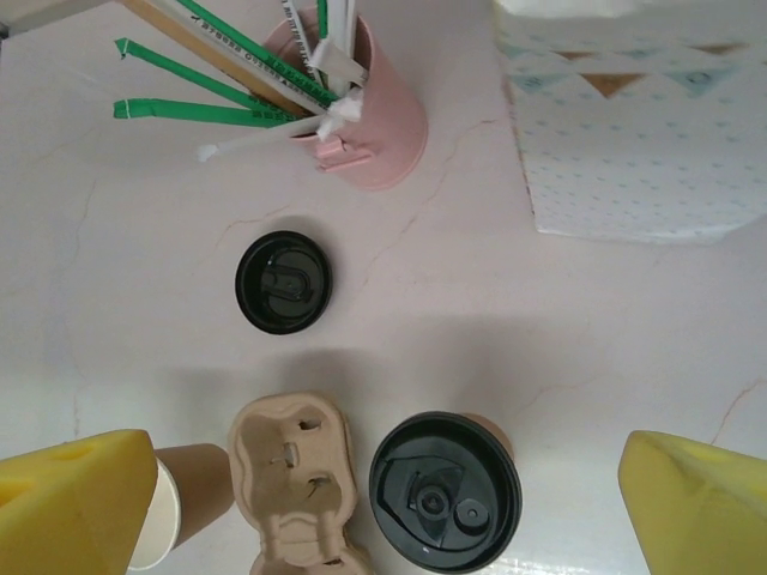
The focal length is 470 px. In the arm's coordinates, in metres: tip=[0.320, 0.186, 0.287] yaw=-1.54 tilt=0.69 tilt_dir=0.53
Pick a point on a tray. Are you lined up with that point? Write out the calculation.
Tray: pixel (294, 485)
Spot straight below the gripper: (522, 376)
Error right in the picture: about -0.187 m
Error up in the picture: about -0.097 m
Picture right, in the arm's axes = (cos(yaw), sin(yaw)) = (cos(-1.54), sin(-1.54)) = (0.031, -1.000)
Picture up, in the arm's axes = (-sin(yaw), cos(yaw)) = (1.000, 0.031)
Move = error right * picture right + error up * picture up = -0.187 * (0.031, -1.000) + (-0.097) * (1.000, 0.031) = (-0.103, 0.184) m
New position = tip + move = (0.320, 0.186) + (-0.103, 0.184) = (0.217, 0.370) m
Length of the move = sqrt((-0.103)^2 + 0.184^2) = 0.211 m
Lined up (within 0.02 m)? 0.211 >= 0.02, so no
